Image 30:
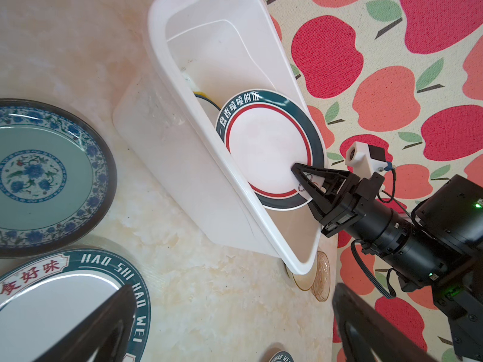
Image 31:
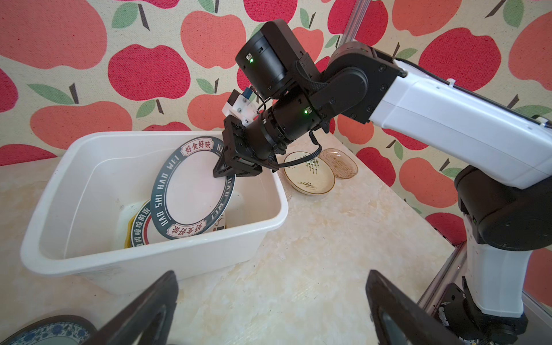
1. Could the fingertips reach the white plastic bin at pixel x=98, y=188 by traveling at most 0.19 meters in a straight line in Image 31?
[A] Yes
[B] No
B
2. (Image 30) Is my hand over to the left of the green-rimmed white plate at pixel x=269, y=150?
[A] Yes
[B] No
A
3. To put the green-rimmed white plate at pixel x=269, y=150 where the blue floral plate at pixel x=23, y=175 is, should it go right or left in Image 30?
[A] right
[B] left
B
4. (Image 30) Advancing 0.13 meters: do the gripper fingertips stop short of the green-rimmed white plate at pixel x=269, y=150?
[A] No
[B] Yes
B
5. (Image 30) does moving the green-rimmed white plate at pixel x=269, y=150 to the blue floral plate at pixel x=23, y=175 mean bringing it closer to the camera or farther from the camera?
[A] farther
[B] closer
B
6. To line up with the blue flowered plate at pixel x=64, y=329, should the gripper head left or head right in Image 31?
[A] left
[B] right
A
